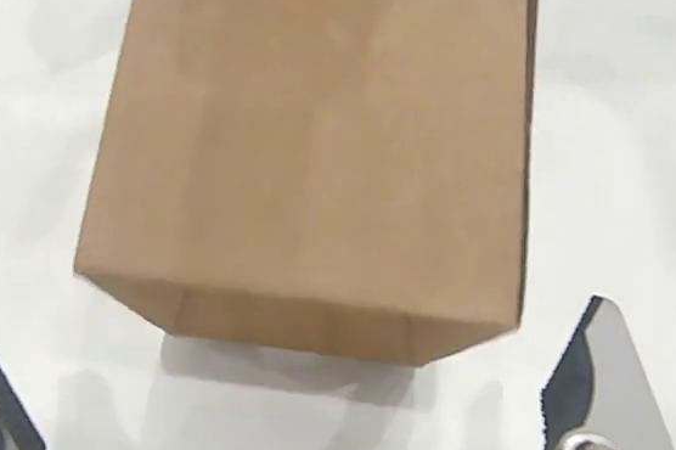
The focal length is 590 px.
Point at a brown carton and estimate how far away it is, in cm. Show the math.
Pixel: (314, 157)
Endpoints: (116, 76), (528, 125)
Span in the image = sqrt((528 - 116)**2 + (125 - 76)**2) = 415 px
Physical span ~ 8.1 cm
Depth = focal length * physical span / span in the image = 590 * 8.1 / 415 = 11.5 cm
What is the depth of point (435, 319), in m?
0.105
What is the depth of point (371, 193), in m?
0.109
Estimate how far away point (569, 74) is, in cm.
25.2
